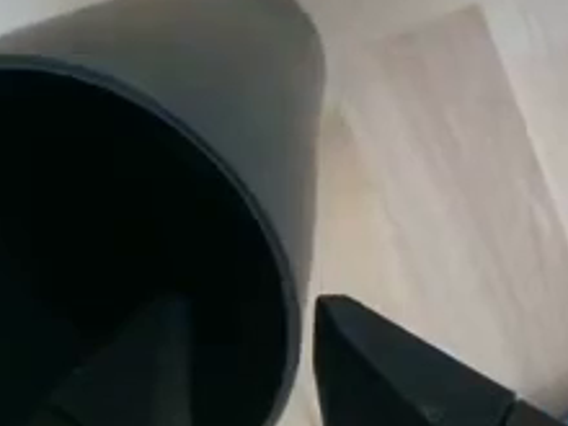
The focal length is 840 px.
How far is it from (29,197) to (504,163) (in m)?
0.131

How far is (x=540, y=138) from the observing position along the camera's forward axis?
0.764 feet

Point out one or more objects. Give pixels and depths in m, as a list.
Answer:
- tall black cup (55,241): 0.173 m

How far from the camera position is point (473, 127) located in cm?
23.4

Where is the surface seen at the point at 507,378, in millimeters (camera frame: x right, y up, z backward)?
(67, -50, -265)

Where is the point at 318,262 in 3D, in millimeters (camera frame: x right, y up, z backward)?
(10, -15, -257)

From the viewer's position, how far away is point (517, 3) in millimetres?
219

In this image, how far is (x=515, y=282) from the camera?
0.251 meters

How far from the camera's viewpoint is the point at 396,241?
0.251m

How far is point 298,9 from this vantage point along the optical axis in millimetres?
222

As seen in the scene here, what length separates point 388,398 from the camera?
0.083 metres

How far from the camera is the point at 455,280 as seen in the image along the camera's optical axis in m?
0.253
